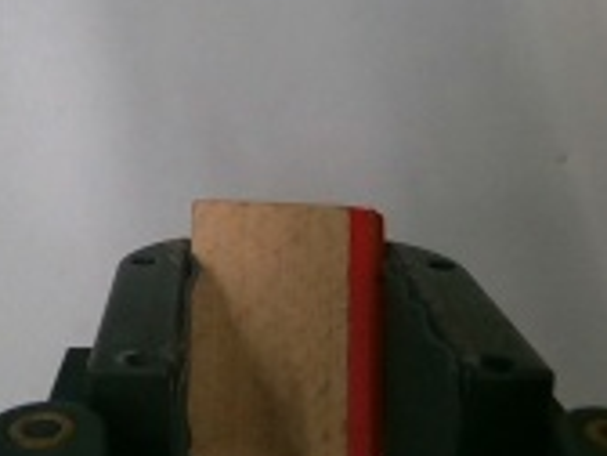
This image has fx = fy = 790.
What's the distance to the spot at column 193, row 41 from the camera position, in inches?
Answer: 6.1 in.
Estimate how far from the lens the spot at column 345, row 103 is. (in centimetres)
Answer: 15.6 cm.
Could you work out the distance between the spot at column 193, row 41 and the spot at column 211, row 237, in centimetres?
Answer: 8.2 cm.
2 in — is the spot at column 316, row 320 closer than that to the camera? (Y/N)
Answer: N.
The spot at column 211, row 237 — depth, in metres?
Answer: 0.083 m.
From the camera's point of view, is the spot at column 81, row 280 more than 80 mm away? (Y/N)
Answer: Y.
